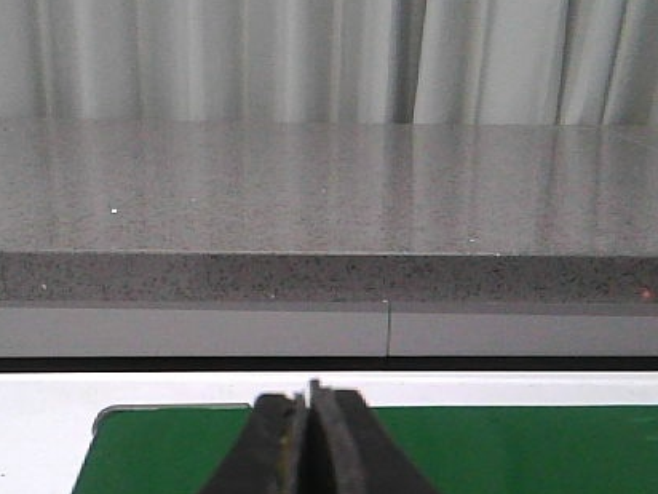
<question>What's the camera's distance to the spot at pixel (596,342) (cm)? A rough figure will do.</question>
<answer>approximately 62cm</answer>
<question>Who is nearer to the camera, the spot at pixel (462,470) or the spot at pixel (55,267)?</question>
<answer>the spot at pixel (462,470)</answer>
<question>How far is the spot at pixel (55,267) away from the spot at pixel (462,470) (cm)? A rough figure will do.</question>
<answer>approximately 35cm</answer>
